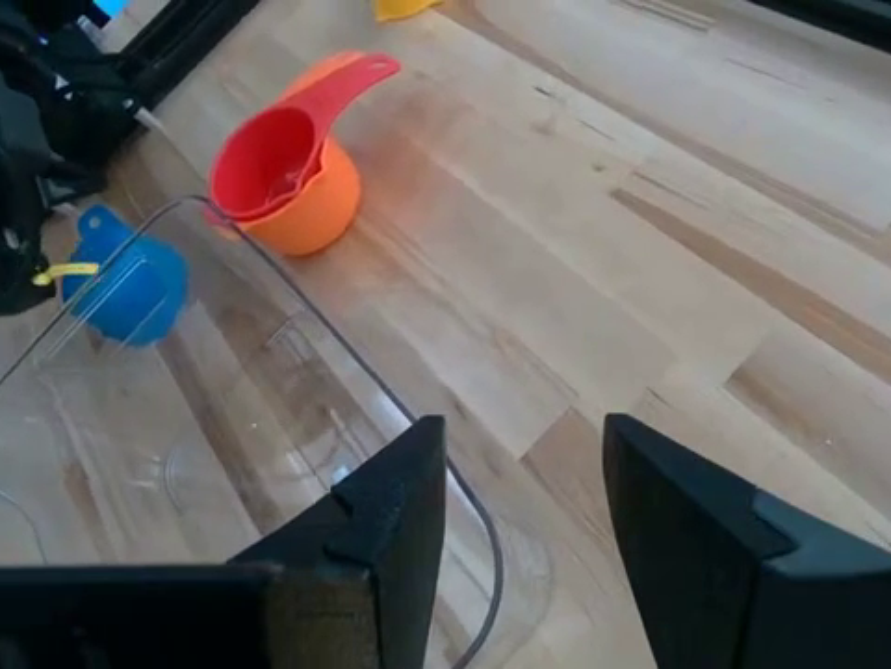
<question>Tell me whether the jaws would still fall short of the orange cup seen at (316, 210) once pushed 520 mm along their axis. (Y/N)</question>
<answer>N</answer>
